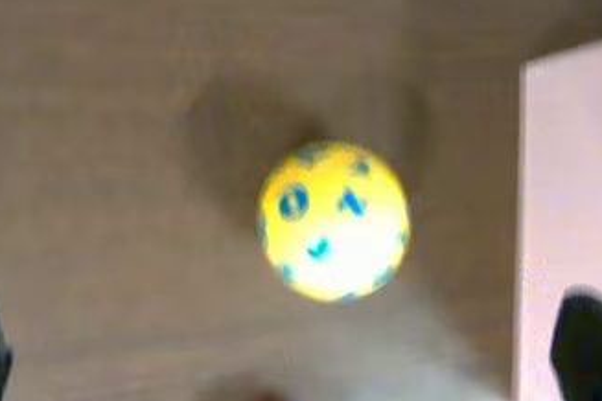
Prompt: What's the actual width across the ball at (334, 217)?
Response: 6.3 centimeters

